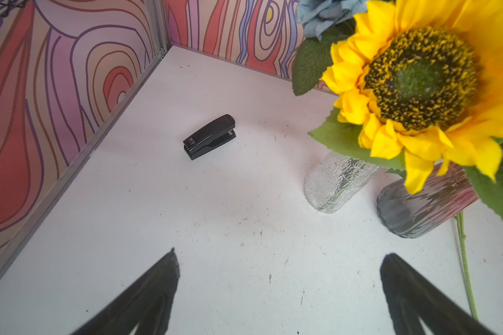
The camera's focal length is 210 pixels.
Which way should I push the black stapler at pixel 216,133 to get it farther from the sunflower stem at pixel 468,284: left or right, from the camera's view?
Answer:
left
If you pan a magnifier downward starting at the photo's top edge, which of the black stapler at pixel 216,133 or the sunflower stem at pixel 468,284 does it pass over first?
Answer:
the black stapler
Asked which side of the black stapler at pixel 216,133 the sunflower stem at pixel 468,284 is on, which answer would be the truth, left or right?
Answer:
right
